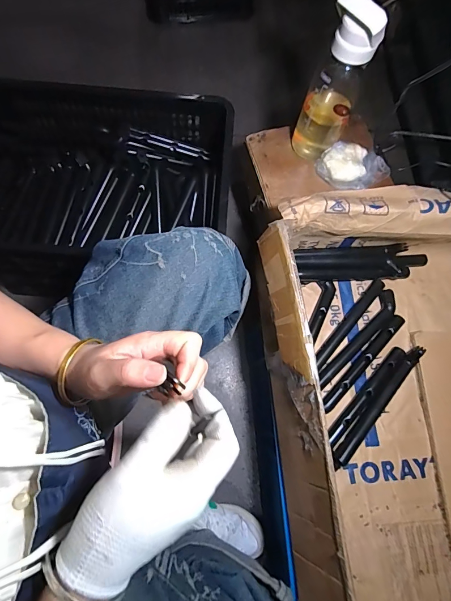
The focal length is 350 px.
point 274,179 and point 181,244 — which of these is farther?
point 274,179

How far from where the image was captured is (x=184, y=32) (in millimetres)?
1135

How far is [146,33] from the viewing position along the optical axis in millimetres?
1190

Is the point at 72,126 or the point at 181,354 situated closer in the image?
the point at 181,354

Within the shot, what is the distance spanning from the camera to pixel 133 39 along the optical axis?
122.2 centimetres

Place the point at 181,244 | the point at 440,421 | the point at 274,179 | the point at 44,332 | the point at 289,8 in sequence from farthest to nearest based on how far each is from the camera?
the point at 289,8, the point at 274,179, the point at 440,421, the point at 181,244, the point at 44,332

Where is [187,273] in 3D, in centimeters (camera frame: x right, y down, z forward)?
(-4.8, -3.3, 43.0)

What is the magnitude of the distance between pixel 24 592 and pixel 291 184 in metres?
0.703

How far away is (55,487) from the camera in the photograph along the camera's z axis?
24.3 cm

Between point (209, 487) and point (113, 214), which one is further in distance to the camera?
point (113, 214)

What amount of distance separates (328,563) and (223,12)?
137.1cm

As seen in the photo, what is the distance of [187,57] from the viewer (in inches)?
47.23

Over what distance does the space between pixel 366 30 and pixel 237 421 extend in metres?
0.753

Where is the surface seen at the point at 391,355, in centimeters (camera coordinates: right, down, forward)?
(29.2, 9.7, 63.4)

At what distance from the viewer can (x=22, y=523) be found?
0.229 meters

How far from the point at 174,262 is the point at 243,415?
1.689 ft

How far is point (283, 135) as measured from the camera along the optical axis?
73.9cm

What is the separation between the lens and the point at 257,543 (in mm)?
712

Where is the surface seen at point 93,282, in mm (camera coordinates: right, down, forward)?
(-178, -25, 460)

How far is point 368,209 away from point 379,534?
0.518m

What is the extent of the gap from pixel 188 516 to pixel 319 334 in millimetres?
465

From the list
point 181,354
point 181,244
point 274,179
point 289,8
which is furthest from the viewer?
point 289,8

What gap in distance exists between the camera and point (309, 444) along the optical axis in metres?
0.508
